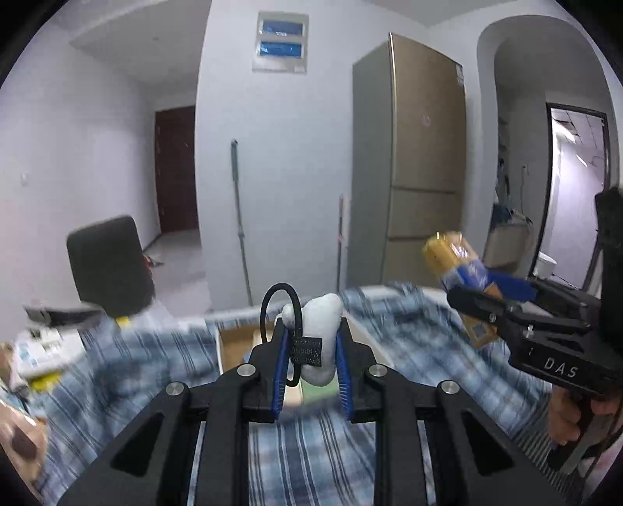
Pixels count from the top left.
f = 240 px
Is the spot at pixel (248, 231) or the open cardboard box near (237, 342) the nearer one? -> The open cardboard box near (237, 342) is nearer.
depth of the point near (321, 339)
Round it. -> 11 cm.
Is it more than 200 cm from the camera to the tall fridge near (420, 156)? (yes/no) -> no
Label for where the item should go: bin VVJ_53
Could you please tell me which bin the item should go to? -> Bin VVJ_53
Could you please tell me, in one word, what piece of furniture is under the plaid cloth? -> Table
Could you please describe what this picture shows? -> A black gripper holds a white object with a black loop above a table covered in blue plaid cloth, with another gripper holding a yellow and blue package at the right and a tall fridge and a chair in the room behind.
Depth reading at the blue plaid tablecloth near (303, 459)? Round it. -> I'd say 22 cm.
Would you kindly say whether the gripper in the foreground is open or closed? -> It is partly closed around a white object.
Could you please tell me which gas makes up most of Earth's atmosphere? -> Nitrogen
